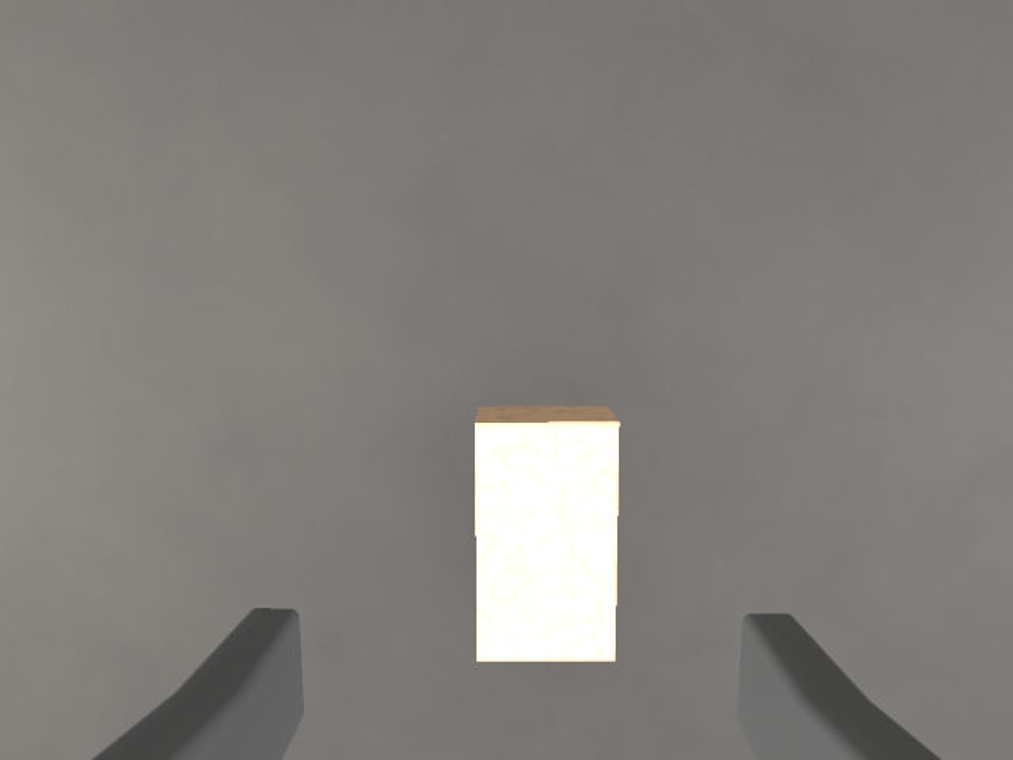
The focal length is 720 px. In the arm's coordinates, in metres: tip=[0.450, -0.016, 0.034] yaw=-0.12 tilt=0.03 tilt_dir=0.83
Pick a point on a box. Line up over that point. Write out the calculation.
Box: at (546, 532)
Where the gripper would land: (515, 537)
Gap right in the image ≈ 0.009 m
Gap up in the image ≈ 0.001 m
Image right, in the arm's axes = (cos(yaw), sin(yaw)) = (cos(-0.12), sin(-0.12)) = (0.993, -0.120)
Image up, in the arm's axes = (-sin(yaw), cos(yaw)) = (0.120, 0.993)
Move = gap right × image right + gap up × image up = 0.009 × (0.993, -0.120) + 0.001 × (0.120, 0.993) = (0.009, 0.000) m
New position = tip + move = (0.450, -0.016) + (0.009, 0.000) = (0.459, -0.016) m
Length of the move = √(0.009² + 0.000²) = 0.009 m
Lined up before moving (within 0.02 m)? 0.009 < 0.02, so yes
